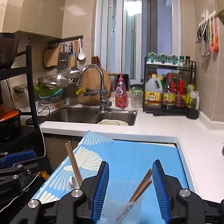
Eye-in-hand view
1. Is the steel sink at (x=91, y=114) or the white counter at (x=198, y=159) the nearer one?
The white counter.
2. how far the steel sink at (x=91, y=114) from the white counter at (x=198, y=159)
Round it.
About 87 centimetres.
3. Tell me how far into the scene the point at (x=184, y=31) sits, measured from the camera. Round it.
About 103 centimetres.
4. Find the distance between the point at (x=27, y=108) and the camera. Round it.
About 116 centimetres.
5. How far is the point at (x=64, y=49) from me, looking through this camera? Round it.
About 129 centimetres.
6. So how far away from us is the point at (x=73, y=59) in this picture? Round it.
About 129 centimetres.
